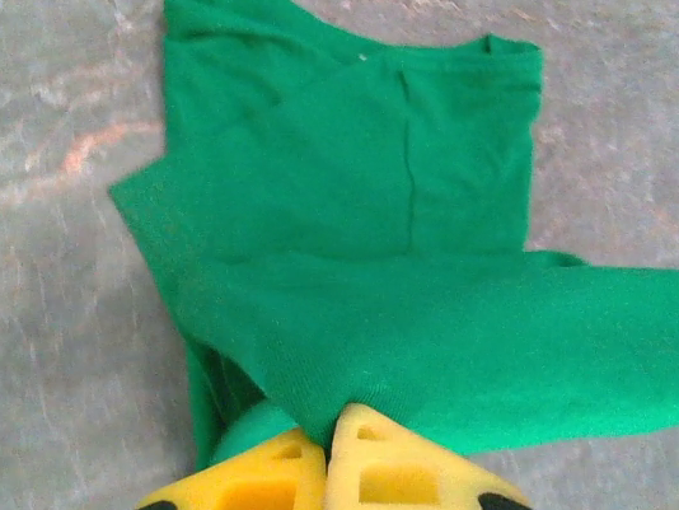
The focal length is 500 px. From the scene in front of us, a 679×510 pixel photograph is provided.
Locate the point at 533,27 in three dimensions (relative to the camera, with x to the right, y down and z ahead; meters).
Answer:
(0.138, -0.162, 0.357)

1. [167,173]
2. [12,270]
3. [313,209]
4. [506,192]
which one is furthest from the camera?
[506,192]

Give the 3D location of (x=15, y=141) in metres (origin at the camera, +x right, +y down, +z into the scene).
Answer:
(-0.136, -0.047, 0.203)

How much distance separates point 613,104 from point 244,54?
307mm

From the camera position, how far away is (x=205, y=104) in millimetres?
240

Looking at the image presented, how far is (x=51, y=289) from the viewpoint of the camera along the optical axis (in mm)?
209

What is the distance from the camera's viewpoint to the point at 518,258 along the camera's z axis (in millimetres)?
320

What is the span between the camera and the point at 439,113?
1.009ft

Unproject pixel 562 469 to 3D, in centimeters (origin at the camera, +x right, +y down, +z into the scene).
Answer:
(16.4, 15.8, 37.1)

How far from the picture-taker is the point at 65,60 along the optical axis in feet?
0.70

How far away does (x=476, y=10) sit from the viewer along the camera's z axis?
33.0cm

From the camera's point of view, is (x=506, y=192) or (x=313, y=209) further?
(x=506, y=192)

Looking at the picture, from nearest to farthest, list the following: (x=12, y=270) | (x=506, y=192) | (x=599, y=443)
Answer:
(x=12, y=270), (x=506, y=192), (x=599, y=443)

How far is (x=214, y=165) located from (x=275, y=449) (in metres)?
0.19

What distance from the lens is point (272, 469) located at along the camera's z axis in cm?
7.1

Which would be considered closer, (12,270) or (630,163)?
(12,270)

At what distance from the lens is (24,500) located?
0.671 feet

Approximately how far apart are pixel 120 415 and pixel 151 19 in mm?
184

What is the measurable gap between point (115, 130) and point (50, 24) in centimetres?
5.0

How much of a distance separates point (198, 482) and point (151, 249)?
17.8 centimetres

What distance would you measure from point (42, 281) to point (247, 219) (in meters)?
0.10

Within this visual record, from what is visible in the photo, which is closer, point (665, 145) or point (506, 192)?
point (506, 192)

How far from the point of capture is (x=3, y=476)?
0.20 meters
